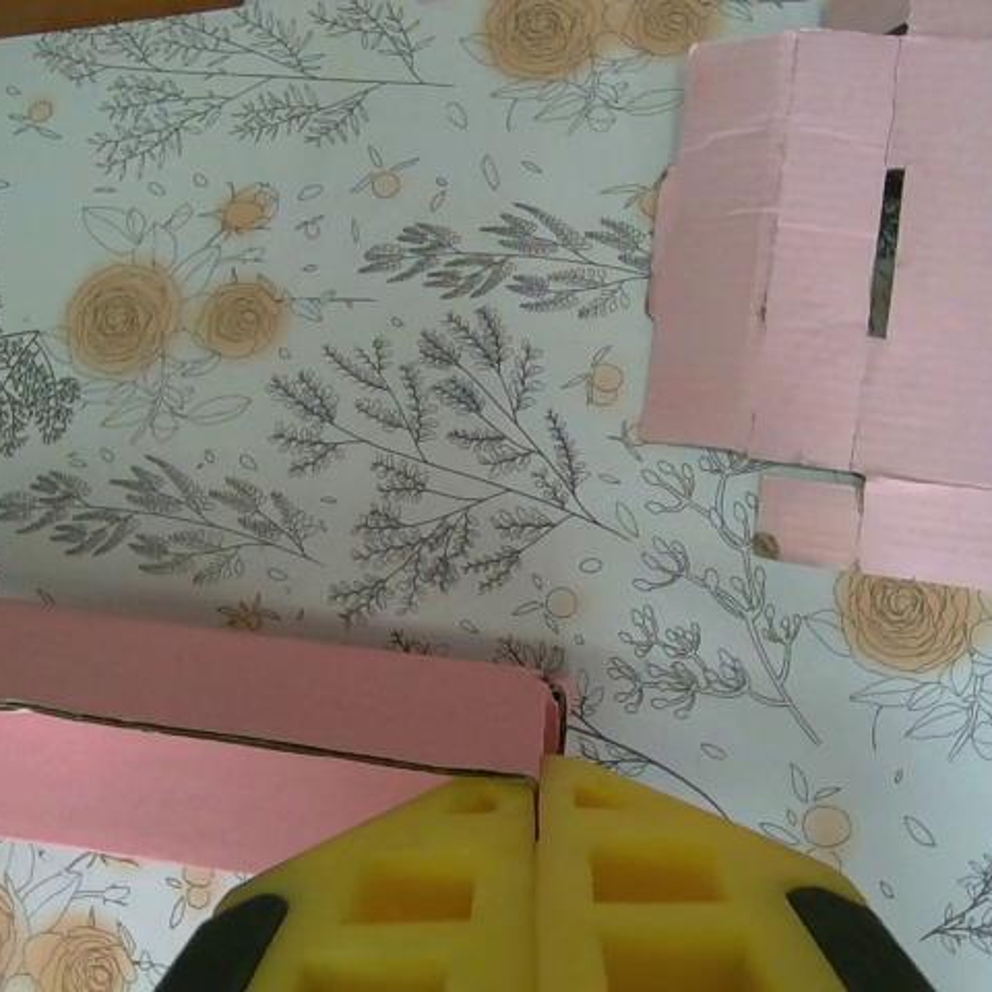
Poking the box at column 168, row 724 so it moves toward the image's vertical centre line: right or left side?
Answer: Left
If you counted objects on each side of the photo's vertical midline, which side's count, left or right, would include the blank at column 933, row 311?
Answer: Right
